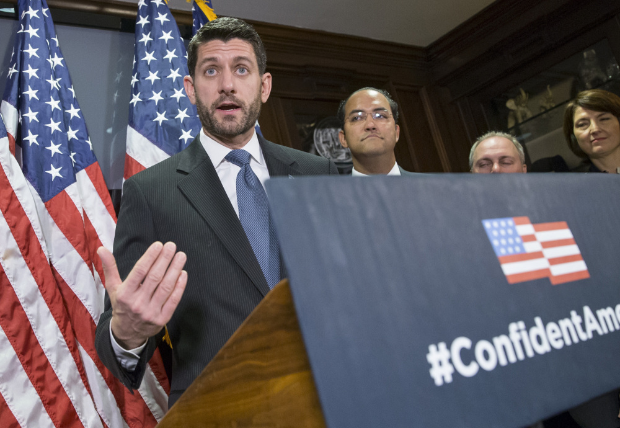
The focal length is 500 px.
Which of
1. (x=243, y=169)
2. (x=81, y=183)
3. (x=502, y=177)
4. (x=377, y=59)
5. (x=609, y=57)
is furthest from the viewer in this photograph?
(x=377, y=59)

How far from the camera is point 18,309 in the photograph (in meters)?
1.94

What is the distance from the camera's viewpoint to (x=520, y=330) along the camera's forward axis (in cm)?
50

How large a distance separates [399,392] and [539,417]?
0.15m

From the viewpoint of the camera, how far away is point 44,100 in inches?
91.5

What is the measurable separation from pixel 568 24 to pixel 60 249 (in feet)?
12.1

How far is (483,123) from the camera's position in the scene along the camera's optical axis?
434cm

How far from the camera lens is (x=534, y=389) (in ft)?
1.59

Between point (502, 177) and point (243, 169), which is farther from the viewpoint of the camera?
point (243, 169)

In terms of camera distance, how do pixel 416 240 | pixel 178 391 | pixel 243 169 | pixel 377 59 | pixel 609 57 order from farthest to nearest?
pixel 377 59
pixel 609 57
pixel 243 169
pixel 178 391
pixel 416 240

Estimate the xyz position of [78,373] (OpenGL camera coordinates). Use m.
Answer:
(-0.92, -0.64, -2.01)

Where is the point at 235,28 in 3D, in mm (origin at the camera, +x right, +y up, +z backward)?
(-211, 527, -1433)

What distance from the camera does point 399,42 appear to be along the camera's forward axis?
4.28 meters

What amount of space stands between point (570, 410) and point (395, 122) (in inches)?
59.2

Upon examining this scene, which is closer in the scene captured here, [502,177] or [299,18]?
[502,177]

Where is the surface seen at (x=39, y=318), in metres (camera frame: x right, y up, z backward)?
(-1.06, -0.41, -1.97)

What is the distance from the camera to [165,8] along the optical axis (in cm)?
279

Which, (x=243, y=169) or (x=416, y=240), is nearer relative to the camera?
(x=416, y=240)

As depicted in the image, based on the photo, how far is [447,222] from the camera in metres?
0.52

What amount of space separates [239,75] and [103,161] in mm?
1657

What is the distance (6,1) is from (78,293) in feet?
5.68

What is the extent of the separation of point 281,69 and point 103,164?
1.59 meters

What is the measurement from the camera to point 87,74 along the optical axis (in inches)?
114
